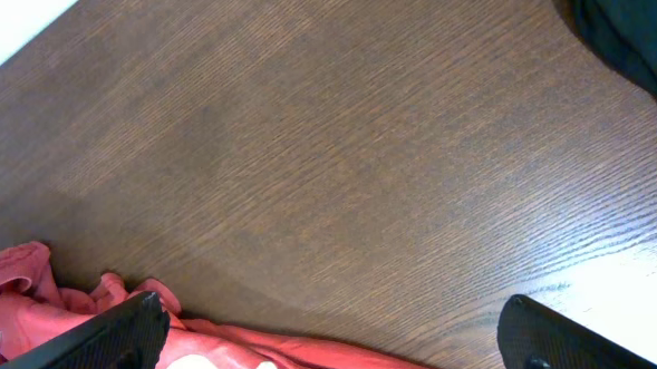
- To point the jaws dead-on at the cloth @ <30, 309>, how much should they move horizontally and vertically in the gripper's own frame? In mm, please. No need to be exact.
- left by 241 mm, down by 142 mm
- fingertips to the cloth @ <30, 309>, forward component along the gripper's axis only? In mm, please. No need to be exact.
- 143 mm
